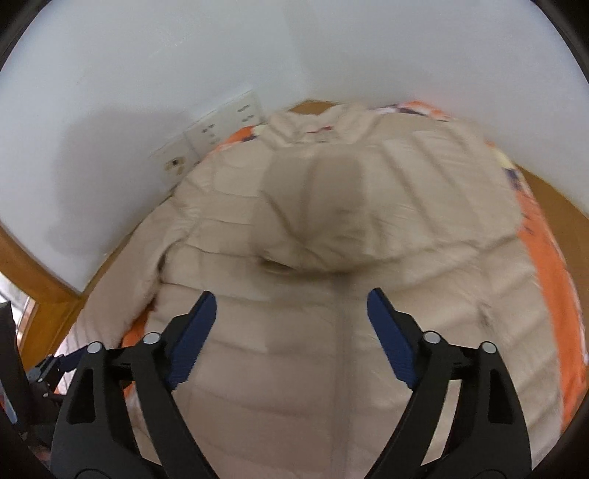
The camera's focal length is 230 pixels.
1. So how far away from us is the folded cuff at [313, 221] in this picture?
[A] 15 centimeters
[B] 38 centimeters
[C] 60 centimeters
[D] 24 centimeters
D
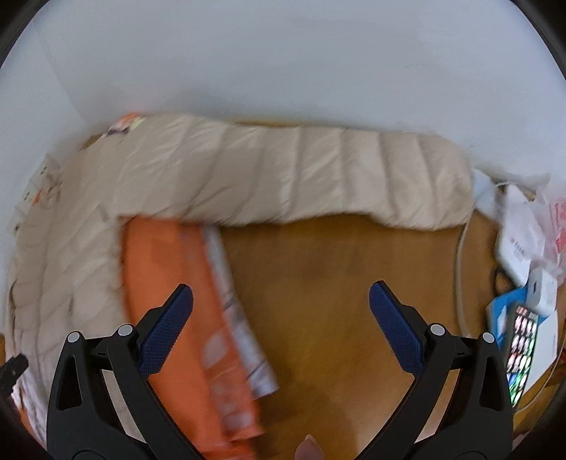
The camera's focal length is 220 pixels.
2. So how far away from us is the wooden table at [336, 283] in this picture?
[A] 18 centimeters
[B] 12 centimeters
A
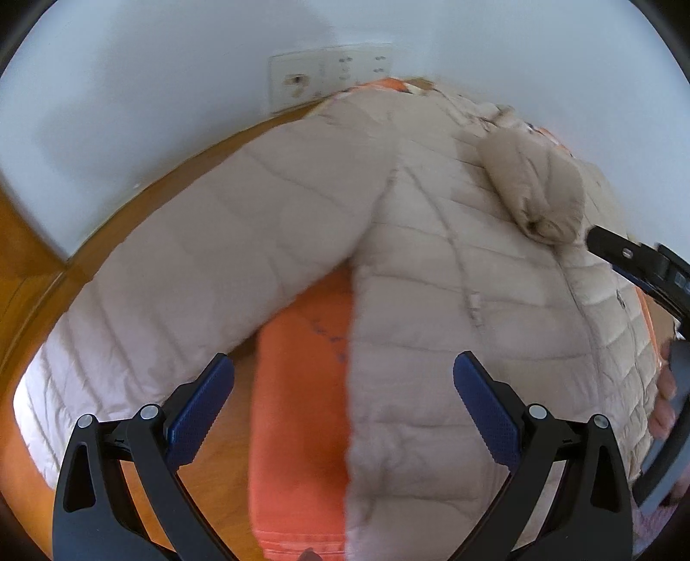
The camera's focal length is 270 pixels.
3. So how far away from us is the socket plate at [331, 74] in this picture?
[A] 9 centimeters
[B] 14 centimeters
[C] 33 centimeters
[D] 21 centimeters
C
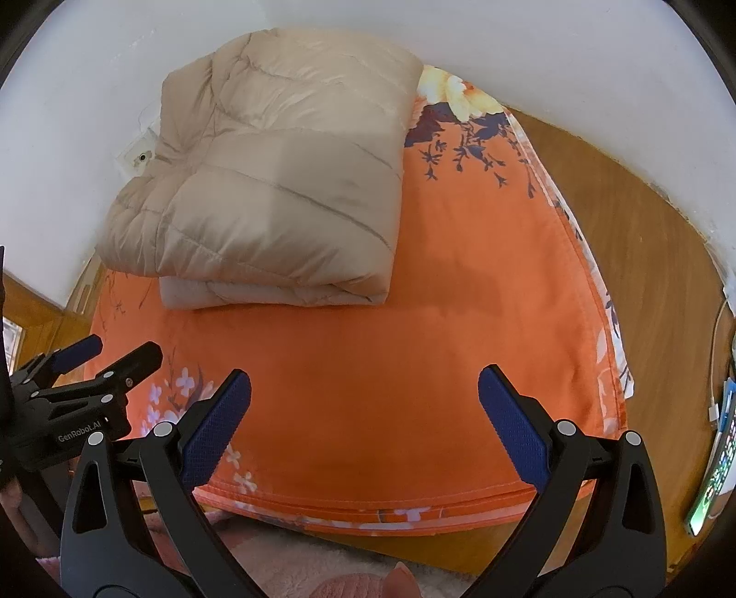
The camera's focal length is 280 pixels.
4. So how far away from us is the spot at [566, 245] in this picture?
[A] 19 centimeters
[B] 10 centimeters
A
